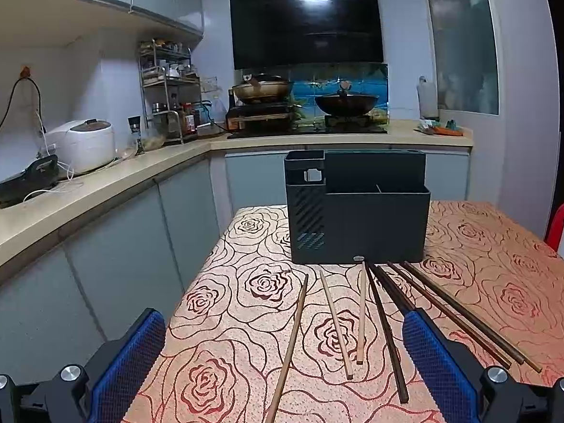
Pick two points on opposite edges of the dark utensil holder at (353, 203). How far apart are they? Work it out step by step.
Real size ≈ 16.6 cm
Edge pixels: (357, 151), (357, 261)
Size in the image = 261 - 151 = 110 px
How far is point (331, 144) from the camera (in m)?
1.206
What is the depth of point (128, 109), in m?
1.208
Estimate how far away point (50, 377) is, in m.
0.423
